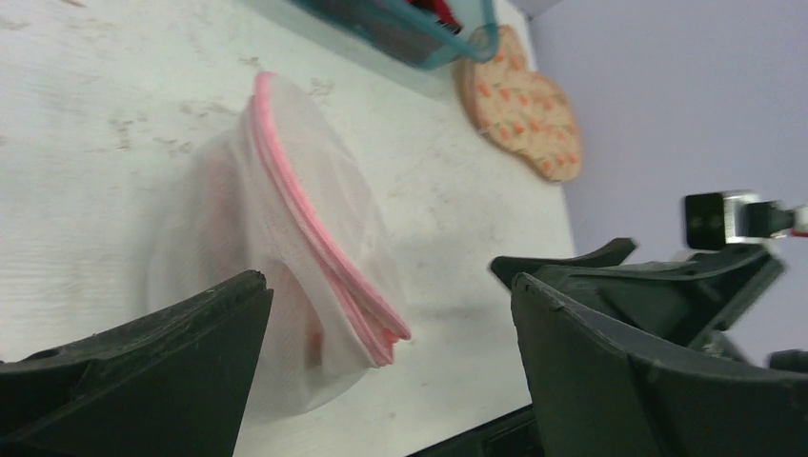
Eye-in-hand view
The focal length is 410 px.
[request] how far do I still have to push forward to be even with the laundry bag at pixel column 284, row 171
[inches] Tell me briefly.
[reply] Around 2.2 inches to go.
[request] I need to center on the laundry bag. Shift left or right? Tell me briefly.
[reply] From what I can see, left.
